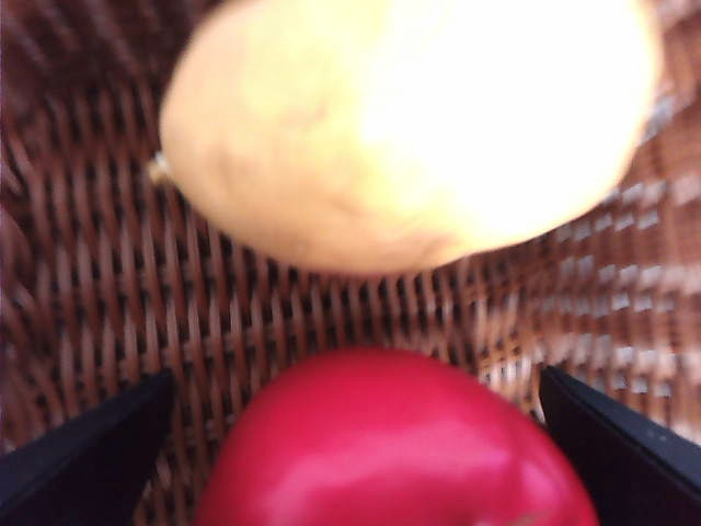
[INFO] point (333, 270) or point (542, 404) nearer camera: point (333, 270)
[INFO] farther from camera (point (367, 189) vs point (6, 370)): point (6, 370)
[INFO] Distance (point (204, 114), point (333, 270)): 3.7 cm
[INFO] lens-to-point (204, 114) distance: 8.6 cm
